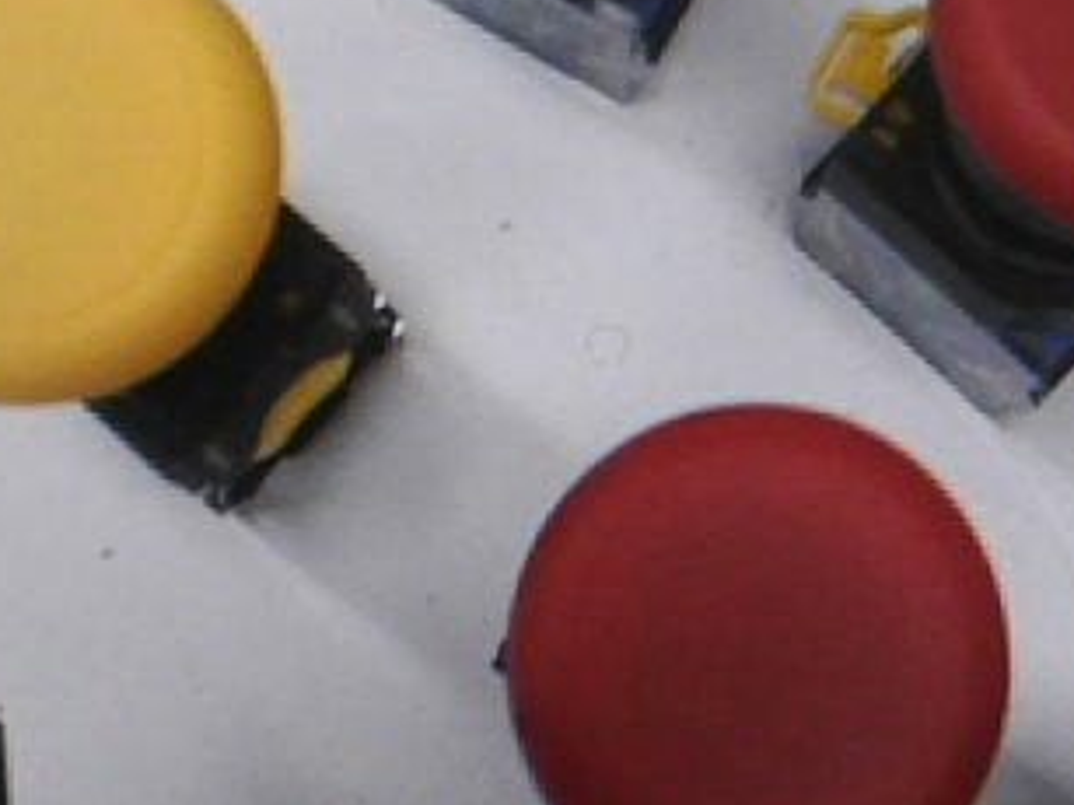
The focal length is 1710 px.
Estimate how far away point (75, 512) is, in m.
0.203
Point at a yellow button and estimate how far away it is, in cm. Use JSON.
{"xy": [36, 120], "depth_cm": 13.3}
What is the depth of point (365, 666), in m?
0.201
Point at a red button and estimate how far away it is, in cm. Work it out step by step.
Position in the image: (757, 659)
Edge pixels: (509, 663), (1005, 663)
Apparent span = 1005 - 509 = 496 px
Actual span: about 3.8 cm
Distance from the camera = focal length * actual span / apparent span = 1710 * 3.8 / 496 = 13.1 cm
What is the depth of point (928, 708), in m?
0.128
